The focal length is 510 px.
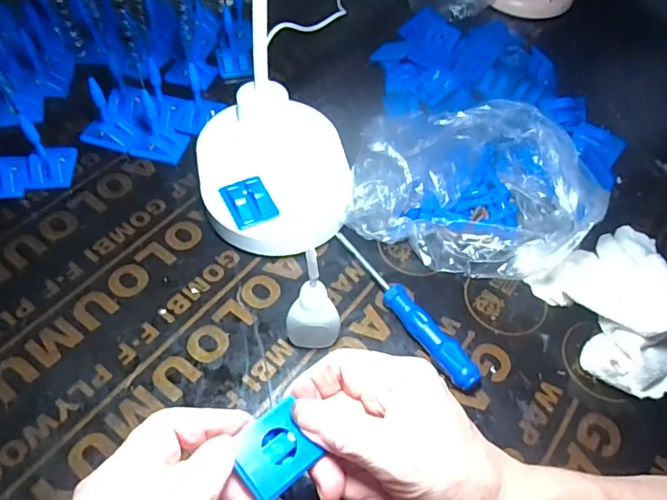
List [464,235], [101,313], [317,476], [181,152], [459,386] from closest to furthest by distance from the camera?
[317,476] < [459,386] < [101,313] < [464,235] < [181,152]

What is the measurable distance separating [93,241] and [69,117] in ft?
0.501

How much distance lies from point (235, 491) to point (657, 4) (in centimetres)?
86.4

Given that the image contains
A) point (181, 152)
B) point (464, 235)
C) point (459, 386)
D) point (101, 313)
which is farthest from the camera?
point (181, 152)

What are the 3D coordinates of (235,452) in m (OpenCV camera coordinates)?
(-0.046, 0.096, 0.237)

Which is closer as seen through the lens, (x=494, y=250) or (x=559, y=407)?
(x=559, y=407)

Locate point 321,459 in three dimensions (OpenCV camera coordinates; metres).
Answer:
(-0.006, 0.106, 0.253)

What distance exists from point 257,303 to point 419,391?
0.159 metres

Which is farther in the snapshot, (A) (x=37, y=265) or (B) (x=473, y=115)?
(B) (x=473, y=115)

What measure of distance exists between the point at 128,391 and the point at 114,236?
0.436 feet

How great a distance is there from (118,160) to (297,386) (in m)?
0.295

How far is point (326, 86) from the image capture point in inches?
21.01

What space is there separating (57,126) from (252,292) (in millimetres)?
259

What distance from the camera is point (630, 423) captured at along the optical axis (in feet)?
1.090

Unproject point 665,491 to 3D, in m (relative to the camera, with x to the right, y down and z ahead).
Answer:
(0.178, 0.130, 0.258)

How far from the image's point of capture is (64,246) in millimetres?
404

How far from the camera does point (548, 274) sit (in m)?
0.384

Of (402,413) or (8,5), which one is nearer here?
(402,413)

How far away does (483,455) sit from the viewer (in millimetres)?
243

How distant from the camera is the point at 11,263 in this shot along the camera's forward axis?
0.393m

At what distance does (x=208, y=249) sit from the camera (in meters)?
0.405

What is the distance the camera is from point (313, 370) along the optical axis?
0.272 meters

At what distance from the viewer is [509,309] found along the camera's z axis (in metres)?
0.380
